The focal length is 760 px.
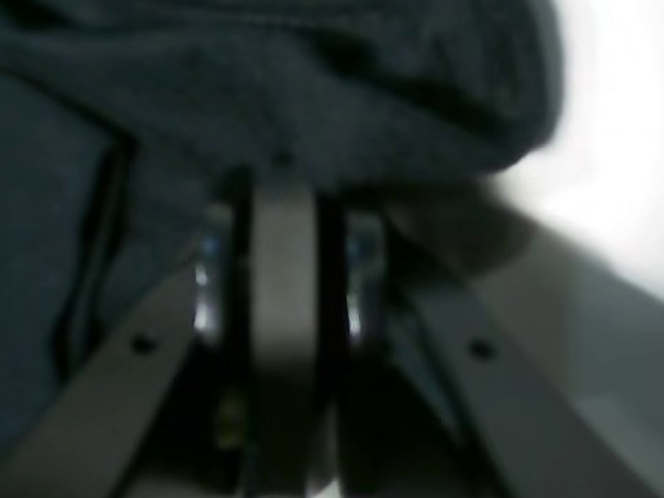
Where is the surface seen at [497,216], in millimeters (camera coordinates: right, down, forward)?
(25, -5, 116)

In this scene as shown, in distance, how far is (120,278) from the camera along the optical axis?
0.491 feet

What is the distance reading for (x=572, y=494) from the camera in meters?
0.06

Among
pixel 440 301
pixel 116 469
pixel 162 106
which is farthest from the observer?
pixel 162 106

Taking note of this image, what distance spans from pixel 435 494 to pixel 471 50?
0.06 metres

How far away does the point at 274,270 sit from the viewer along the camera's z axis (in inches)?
3.66

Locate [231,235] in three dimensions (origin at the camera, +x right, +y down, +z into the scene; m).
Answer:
(-0.013, -0.002, 0.097)

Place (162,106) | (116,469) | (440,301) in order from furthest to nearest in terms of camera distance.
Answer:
1. (162,106)
2. (440,301)
3. (116,469)

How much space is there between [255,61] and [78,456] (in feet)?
0.25

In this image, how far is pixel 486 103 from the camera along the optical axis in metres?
0.11

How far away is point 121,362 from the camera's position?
8.1 cm

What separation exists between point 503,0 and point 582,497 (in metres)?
0.07

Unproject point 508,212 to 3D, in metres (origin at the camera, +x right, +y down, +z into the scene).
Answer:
(0.026, -0.005, 0.116)

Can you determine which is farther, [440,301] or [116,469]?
[440,301]

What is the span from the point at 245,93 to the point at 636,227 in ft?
0.21

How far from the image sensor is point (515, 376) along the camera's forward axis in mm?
79

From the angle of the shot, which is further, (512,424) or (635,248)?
(635,248)

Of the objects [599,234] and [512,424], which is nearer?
[512,424]

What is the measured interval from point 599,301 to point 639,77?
0.107 feet

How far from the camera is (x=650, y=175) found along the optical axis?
110mm

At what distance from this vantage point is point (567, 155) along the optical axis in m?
0.11

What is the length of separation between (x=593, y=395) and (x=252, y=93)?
0.240 feet

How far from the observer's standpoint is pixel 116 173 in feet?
0.48
